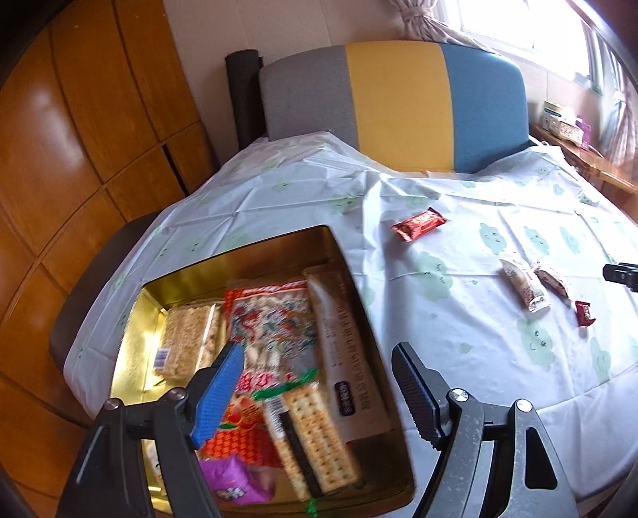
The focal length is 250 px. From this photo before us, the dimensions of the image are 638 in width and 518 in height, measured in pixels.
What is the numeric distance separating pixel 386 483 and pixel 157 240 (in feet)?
1.943

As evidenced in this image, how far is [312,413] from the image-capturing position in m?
0.162

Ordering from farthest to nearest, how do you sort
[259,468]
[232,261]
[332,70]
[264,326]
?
[332,70] → [232,261] → [264,326] → [259,468]

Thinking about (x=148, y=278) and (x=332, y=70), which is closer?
(x=148, y=278)

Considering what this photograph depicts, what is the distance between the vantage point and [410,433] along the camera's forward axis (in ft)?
0.513

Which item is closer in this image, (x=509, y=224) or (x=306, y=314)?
(x=306, y=314)

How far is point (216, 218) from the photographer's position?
451mm

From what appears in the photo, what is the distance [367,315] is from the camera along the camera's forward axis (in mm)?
183

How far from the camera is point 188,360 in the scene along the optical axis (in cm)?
22.2

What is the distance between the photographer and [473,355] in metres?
0.186

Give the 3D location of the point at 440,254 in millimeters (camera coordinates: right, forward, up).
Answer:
(152, 275, 30)

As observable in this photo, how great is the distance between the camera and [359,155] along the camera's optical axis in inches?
30.15

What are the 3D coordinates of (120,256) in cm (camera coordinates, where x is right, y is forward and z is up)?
(-52.3, 49.8, 5.9)

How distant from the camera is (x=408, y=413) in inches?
6.66

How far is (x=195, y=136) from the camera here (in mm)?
1070

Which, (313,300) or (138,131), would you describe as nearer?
(313,300)

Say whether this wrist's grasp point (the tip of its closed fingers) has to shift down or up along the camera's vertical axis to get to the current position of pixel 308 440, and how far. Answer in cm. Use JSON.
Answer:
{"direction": "down", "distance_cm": 8.2}

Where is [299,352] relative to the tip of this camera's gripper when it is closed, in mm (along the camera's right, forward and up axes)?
(-15, 83, -32)

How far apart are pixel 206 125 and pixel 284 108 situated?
643 mm

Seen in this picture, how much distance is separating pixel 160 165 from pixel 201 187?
495 mm

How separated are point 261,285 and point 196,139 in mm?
1266

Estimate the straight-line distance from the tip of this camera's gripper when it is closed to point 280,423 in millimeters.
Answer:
84

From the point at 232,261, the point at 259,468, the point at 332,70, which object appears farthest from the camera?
the point at 332,70

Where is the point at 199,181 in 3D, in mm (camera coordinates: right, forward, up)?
(-635, 1146, 527)

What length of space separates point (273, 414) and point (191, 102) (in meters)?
1.509

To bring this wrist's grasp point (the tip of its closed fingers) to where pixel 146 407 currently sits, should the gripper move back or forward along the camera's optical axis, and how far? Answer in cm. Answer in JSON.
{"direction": "back", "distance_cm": 6.8}

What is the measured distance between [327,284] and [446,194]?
0.266 m
